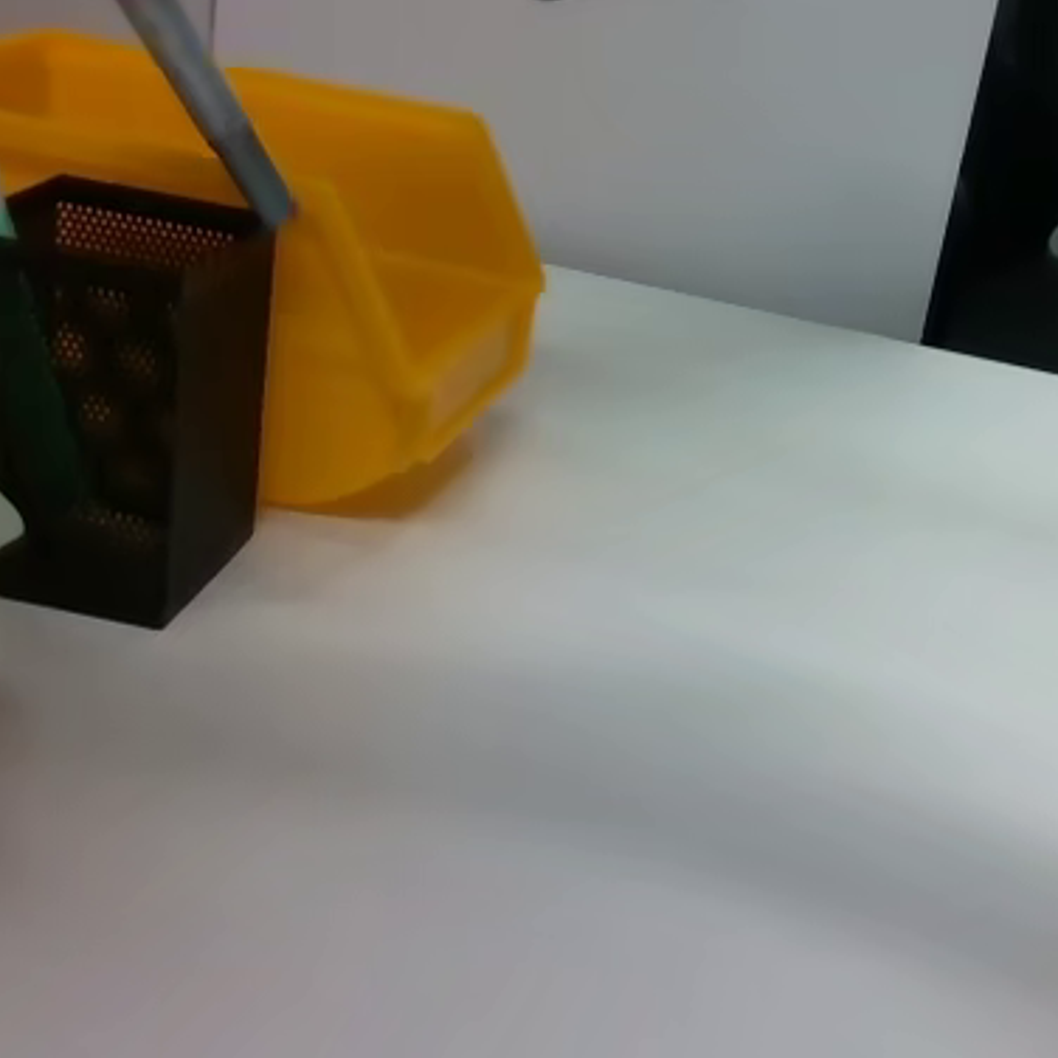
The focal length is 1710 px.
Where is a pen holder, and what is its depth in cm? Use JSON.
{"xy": [99, 339], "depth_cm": 46.7}
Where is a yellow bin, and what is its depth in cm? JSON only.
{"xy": [412, 277], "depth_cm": 65.8}
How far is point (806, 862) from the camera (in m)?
0.435
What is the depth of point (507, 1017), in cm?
36.8
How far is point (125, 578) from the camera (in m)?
0.491
